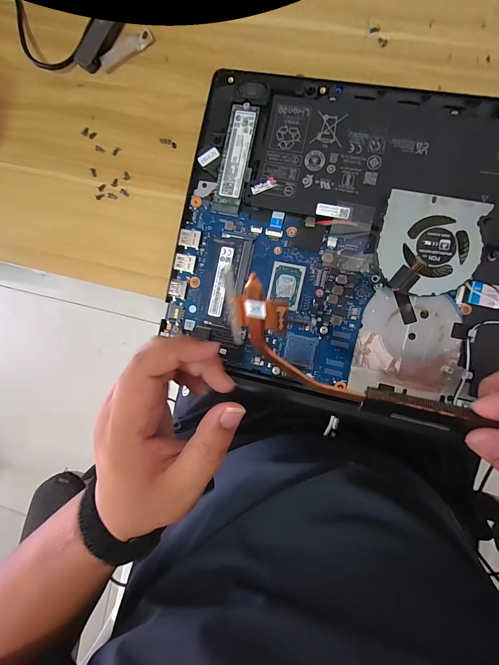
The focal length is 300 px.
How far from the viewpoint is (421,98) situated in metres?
0.224

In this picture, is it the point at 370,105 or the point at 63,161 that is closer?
the point at 370,105

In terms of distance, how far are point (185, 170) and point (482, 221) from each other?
227 millimetres

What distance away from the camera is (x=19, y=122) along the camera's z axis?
0.271 meters

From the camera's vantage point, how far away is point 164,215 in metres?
0.253

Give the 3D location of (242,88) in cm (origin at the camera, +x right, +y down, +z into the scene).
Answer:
(-0.5, -19.1, 23.7)

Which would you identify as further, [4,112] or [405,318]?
[4,112]

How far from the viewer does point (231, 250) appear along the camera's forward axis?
0.241m

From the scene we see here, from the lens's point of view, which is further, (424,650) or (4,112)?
(4,112)

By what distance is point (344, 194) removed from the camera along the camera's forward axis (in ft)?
0.745

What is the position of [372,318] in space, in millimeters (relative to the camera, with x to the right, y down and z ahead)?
(96, -11, 235)

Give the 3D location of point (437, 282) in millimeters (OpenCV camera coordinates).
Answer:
(133, -36, 214)

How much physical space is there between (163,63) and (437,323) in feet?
1.007

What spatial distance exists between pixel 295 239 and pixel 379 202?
65 mm

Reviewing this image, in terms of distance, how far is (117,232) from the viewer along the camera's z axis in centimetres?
26.1

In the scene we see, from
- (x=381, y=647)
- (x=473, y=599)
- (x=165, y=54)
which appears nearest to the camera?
(x=381, y=647)

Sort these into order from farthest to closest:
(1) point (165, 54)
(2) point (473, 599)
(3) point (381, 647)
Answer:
(1) point (165, 54) → (2) point (473, 599) → (3) point (381, 647)

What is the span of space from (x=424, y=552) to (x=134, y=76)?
1.467ft

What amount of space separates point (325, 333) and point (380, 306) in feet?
0.154

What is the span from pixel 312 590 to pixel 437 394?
0.533ft

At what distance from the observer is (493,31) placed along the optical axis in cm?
21.8

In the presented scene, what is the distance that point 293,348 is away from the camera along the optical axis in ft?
0.786

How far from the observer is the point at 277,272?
239 millimetres
